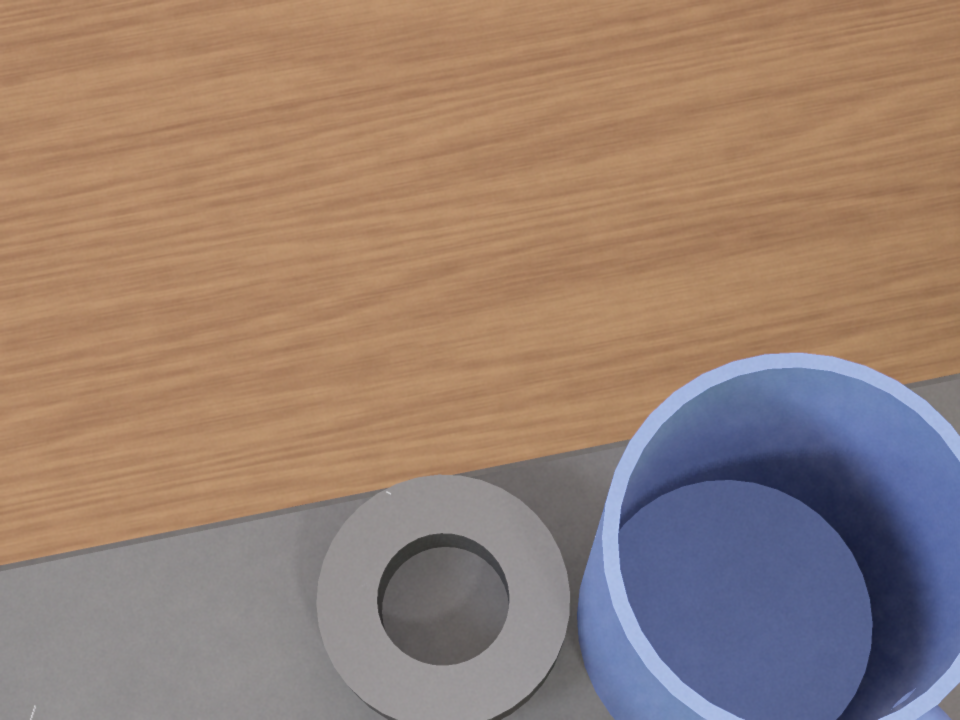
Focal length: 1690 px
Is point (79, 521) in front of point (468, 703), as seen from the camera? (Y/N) N
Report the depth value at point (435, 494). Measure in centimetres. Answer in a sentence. The z-distance from the camera to point (435, 494) is 41.5 centimetres.
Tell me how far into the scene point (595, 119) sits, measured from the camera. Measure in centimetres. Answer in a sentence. Looking through the camera, point (595, 119) is about 131.2 centimetres away.
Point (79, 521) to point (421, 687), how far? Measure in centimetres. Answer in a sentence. The Euclidean distance from point (79, 521) to point (421, 687) measures 87.1 centimetres.
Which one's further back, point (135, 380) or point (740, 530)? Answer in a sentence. Ranking point (135, 380) and point (740, 530) by depth, the farther comes out as point (135, 380).
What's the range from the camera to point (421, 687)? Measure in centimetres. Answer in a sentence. From the lens, point (421, 687) is about 40.1 centimetres away.
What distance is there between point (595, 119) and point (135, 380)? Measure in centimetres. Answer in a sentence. The straight-line distance between point (595, 119) and point (135, 380) is 40.4 centimetres.
